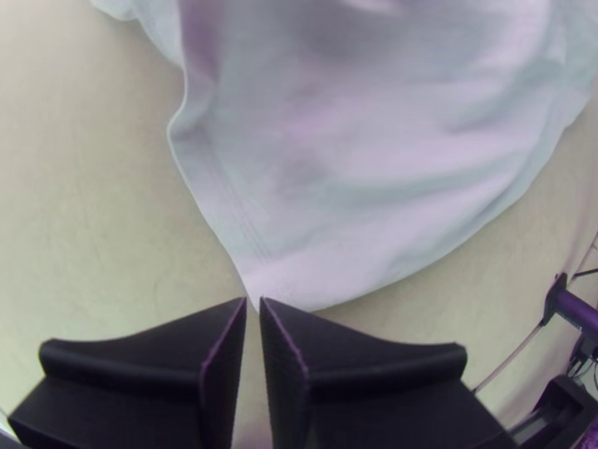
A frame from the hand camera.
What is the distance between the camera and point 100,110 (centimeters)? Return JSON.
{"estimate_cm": 10.6}

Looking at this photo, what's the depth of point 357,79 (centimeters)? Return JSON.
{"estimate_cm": 12.6}

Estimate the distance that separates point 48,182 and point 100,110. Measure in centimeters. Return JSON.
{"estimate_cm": 5.1}

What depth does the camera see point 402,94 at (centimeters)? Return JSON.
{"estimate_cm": 13.2}

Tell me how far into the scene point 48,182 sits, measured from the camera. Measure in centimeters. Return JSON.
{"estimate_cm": 10.8}

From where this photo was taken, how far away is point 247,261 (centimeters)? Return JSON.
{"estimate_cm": 13.7}

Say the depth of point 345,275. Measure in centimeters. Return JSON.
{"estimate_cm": 14.1}

